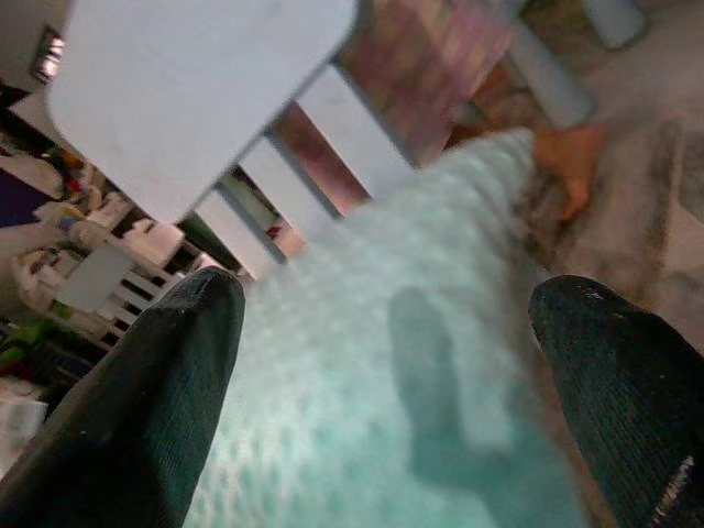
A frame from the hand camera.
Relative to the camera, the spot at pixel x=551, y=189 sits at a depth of 83.2 centimetres.
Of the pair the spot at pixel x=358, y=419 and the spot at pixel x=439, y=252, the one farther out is the spot at pixel x=439, y=252.
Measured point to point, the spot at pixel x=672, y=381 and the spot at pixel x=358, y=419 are 13.3 centimetres apart.
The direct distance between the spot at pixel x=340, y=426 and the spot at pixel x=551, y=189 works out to 77.4 centimetres.
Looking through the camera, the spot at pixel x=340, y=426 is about 18.4 centimetres away.
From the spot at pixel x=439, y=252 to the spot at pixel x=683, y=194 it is 61.6 centimetres.
